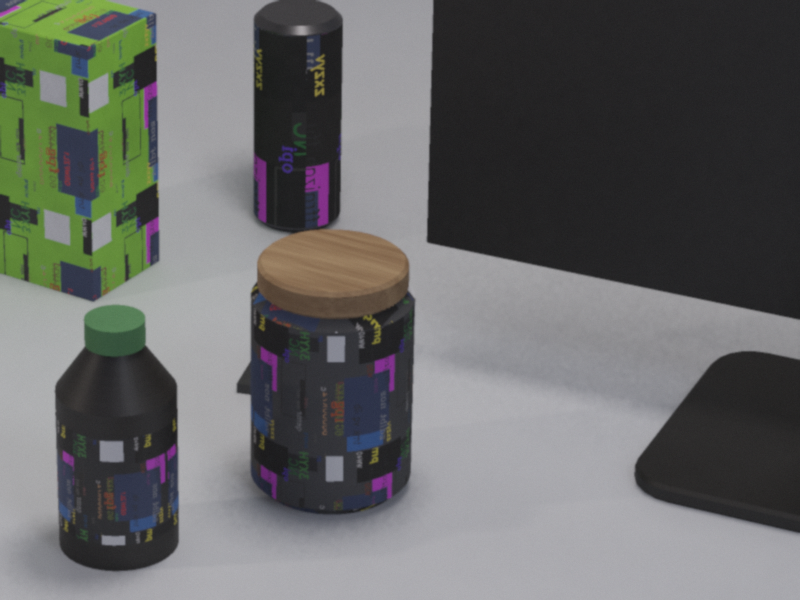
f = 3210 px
Q1. Estimate the distance that separates the jar @ (331,371) and the can @ (297,115). Roughly is fine.
A1. 0.3 meters.

Q2. distance from camera to the jar @ (331,371)? Roughly is fine.
A2. 1.6 meters.

Q3. Farther one, the bottle @ (117,447) or the can @ (297,115)?
A3. The can.

Q4. Guess how far the surface at (744,434) is from the lens. Roughly is fine.
A4. 1.7 meters.

